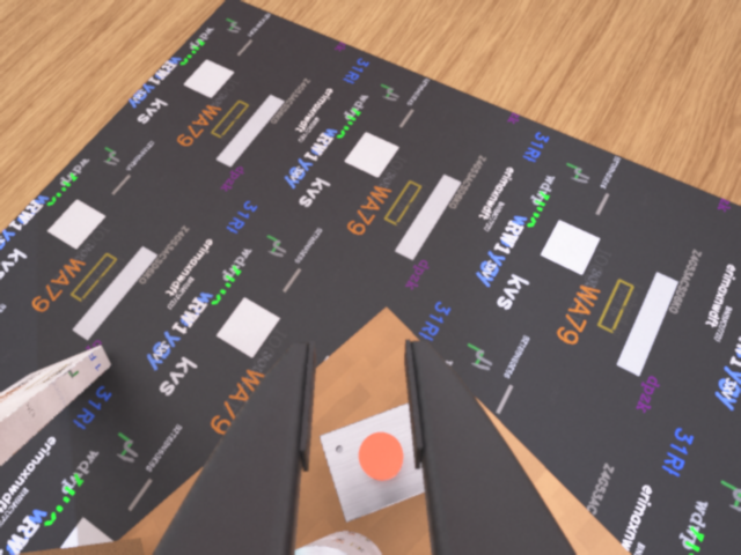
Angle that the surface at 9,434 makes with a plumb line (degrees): 0
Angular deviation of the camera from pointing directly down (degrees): 24
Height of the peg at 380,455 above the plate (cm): 2.0
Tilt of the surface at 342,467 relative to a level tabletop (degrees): 0
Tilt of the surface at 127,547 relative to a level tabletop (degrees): 90
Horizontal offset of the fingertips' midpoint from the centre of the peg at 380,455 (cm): 0.9
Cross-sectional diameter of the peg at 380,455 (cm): 2.6
